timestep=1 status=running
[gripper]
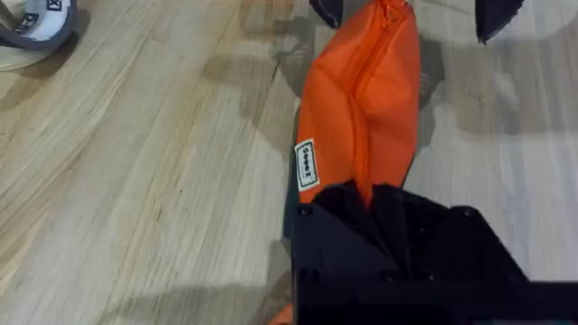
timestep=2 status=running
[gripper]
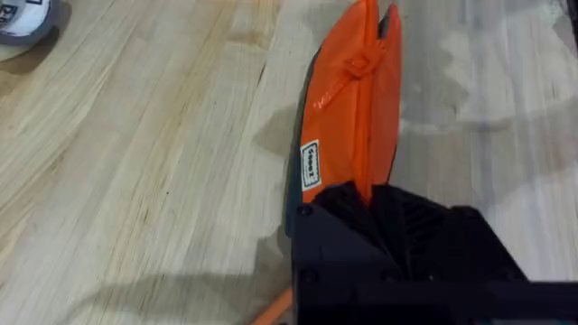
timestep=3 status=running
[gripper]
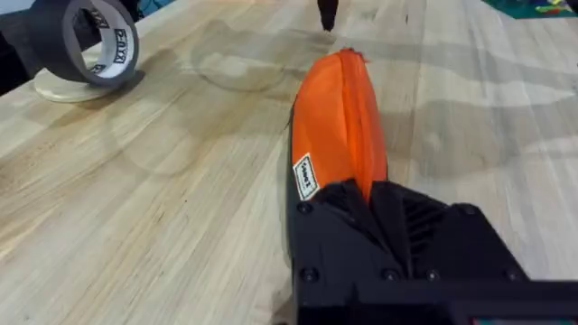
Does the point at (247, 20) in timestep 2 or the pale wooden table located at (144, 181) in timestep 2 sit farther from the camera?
point at (247, 20) in timestep 2
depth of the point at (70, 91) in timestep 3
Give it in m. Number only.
0.373
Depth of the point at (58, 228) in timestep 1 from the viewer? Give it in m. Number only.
0.251
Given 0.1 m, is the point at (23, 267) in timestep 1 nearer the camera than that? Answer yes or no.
no
